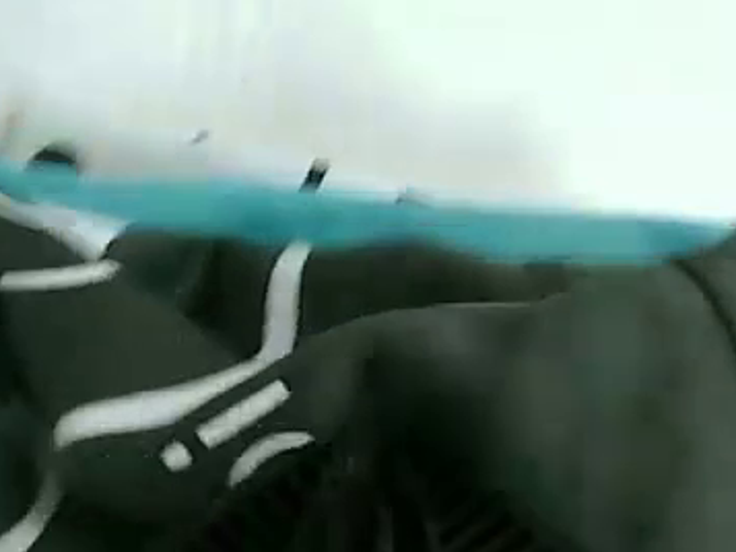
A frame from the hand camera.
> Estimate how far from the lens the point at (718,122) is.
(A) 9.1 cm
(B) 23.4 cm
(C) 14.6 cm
B
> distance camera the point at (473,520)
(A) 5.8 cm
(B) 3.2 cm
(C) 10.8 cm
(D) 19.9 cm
C
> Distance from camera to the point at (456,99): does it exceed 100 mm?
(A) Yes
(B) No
A
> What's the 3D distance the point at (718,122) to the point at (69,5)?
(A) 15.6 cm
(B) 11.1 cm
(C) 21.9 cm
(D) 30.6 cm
A
